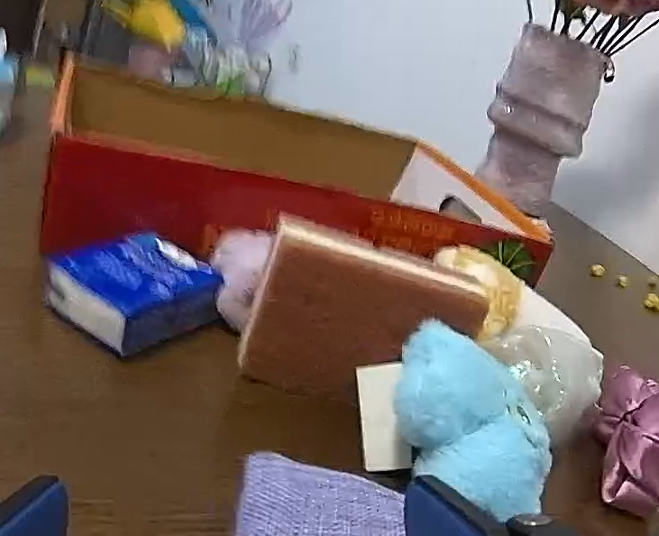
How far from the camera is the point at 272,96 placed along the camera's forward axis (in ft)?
7.10

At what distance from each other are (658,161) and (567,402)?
72.3 cm

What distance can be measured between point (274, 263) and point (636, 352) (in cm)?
38.0

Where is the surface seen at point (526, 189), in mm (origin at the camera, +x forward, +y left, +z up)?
(838, -254, 103)

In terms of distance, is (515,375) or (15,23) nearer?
(515,375)

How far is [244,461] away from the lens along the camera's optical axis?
0.24m

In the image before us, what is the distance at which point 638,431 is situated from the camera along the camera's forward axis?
0.983 feet

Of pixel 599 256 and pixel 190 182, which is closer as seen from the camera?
pixel 190 182

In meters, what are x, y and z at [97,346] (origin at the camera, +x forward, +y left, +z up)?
(0.279, 0.100, -0.034)

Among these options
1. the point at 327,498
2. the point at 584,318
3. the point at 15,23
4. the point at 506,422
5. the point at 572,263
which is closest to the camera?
the point at 327,498

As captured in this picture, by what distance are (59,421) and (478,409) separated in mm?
154

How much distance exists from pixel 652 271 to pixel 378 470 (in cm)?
74.3

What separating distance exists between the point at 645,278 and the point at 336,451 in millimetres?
666

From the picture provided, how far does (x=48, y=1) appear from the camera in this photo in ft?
13.09

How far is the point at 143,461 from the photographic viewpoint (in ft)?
0.74

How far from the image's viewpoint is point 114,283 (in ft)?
0.93

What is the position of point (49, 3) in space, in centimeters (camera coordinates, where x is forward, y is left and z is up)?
(396.3, 180.0, 180.1)

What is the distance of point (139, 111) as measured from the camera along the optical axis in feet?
1.71

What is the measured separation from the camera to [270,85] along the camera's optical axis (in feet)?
7.22

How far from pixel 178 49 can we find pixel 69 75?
6.801 feet

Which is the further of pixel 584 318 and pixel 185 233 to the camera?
pixel 584 318

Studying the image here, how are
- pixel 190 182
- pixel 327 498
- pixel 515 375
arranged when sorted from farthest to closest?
pixel 190 182 > pixel 515 375 > pixel 327 498

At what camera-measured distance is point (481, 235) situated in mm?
414
